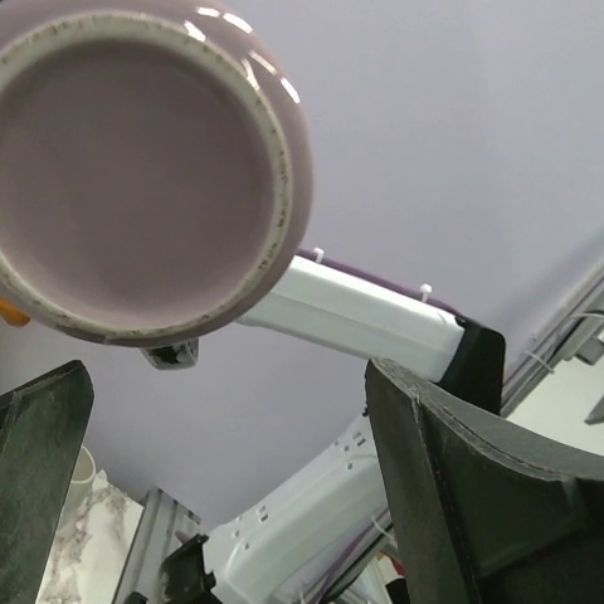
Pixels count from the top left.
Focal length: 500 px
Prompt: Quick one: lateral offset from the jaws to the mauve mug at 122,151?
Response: 0.8 inches left

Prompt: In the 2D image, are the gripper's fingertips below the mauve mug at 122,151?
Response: yes

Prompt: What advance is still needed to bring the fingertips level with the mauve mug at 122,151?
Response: 0.5 inches

